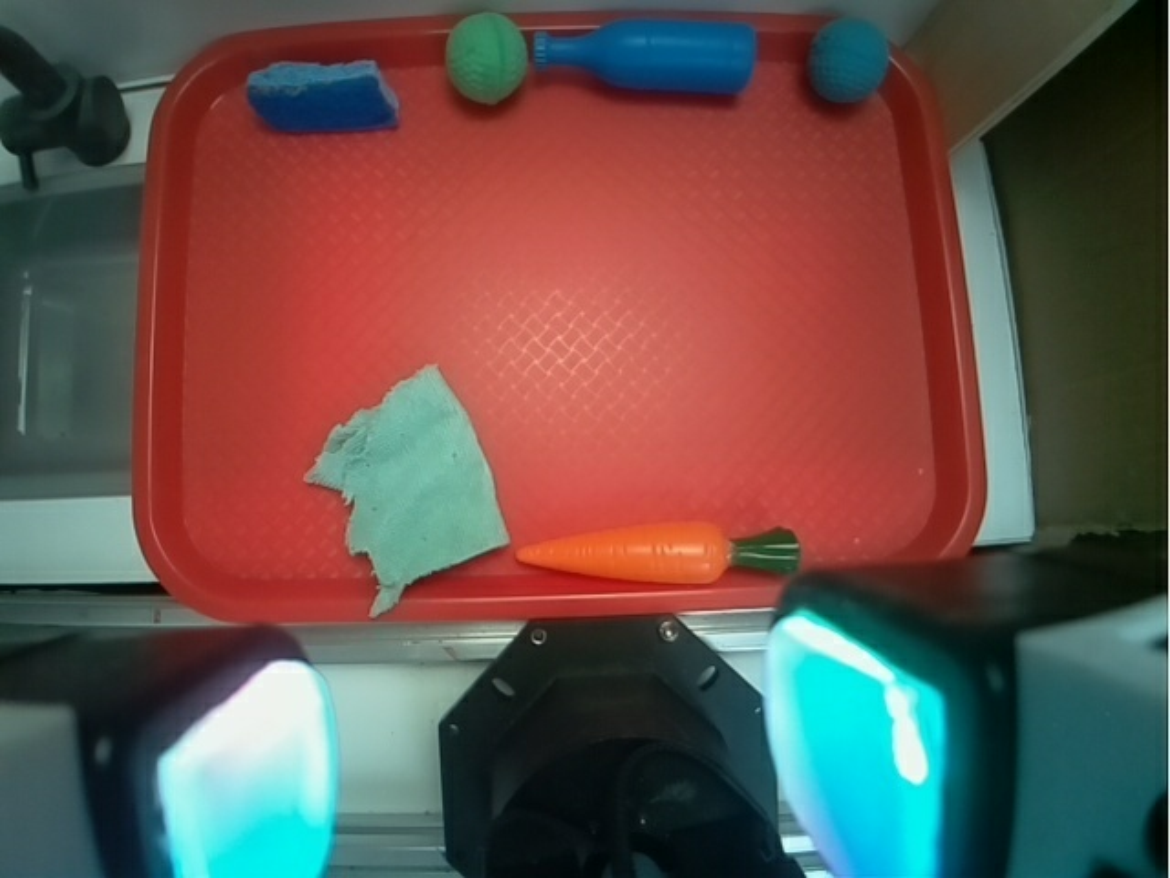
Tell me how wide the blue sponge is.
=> 32 millimeters
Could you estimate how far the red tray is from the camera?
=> 303 millimeters
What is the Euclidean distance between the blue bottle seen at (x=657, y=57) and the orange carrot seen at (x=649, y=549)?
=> 239 millimeters
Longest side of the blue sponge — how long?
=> 74 millimeters
